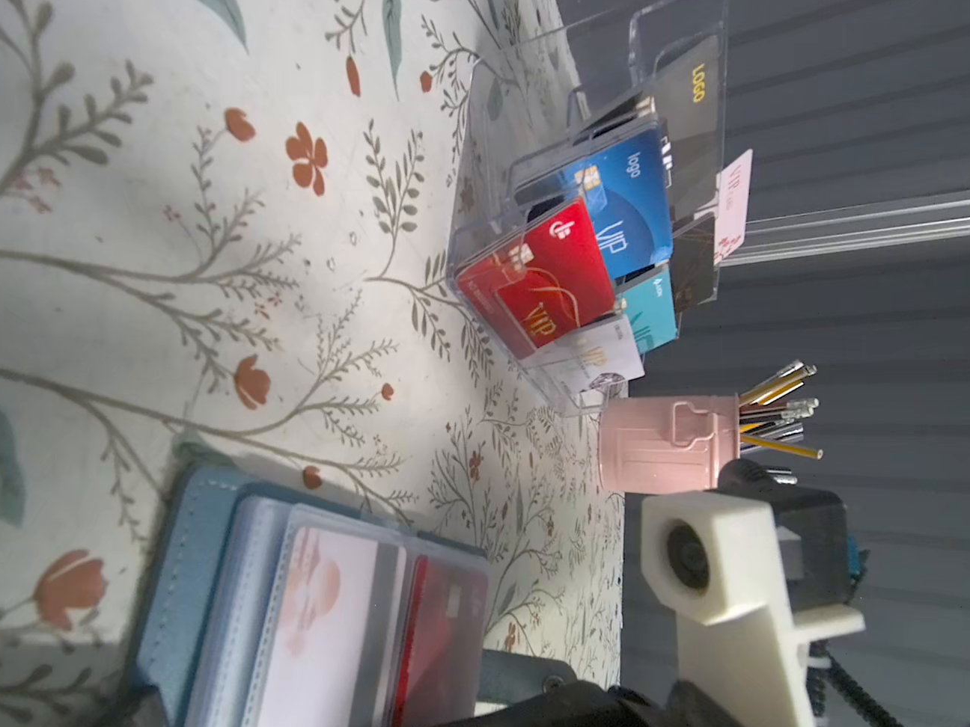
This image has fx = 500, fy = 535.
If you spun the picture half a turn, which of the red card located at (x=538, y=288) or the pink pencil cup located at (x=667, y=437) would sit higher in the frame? the pink pencil cup
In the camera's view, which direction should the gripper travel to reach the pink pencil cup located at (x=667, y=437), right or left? right
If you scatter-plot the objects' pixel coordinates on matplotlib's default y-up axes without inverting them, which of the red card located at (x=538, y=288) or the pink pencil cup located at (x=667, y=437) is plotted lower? the red card
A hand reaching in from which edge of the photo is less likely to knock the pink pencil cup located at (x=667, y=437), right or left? left
